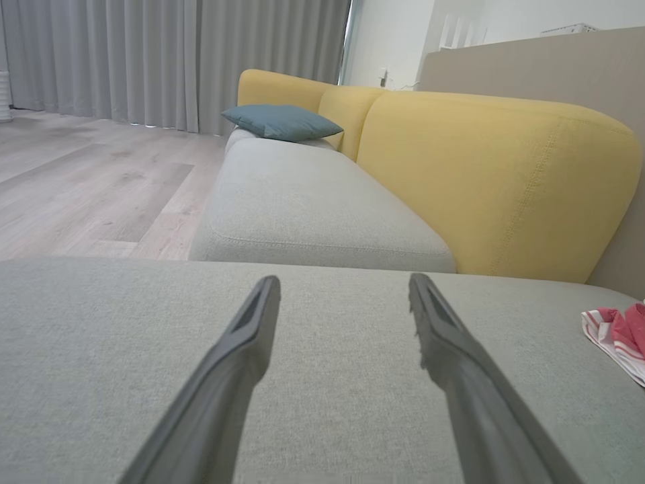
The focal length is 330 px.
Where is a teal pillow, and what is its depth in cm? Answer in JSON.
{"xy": [286, 123], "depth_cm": 161.7}
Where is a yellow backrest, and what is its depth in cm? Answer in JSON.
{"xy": [513, 170], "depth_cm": 66.2}
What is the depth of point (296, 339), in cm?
31.5
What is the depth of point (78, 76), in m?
2.937
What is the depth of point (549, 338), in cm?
39.1
